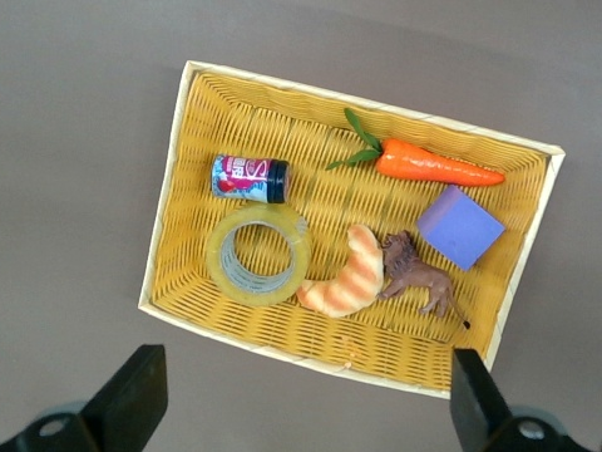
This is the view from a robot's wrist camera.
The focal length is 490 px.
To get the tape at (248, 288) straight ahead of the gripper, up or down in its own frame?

Down

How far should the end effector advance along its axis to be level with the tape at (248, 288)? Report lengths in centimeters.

36.6 cm

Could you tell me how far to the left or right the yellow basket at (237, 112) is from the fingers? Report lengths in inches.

4.2 in to the left

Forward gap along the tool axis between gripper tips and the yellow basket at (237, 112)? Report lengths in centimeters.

39.8 cm

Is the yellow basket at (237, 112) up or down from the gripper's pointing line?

Up

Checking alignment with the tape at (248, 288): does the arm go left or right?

Left

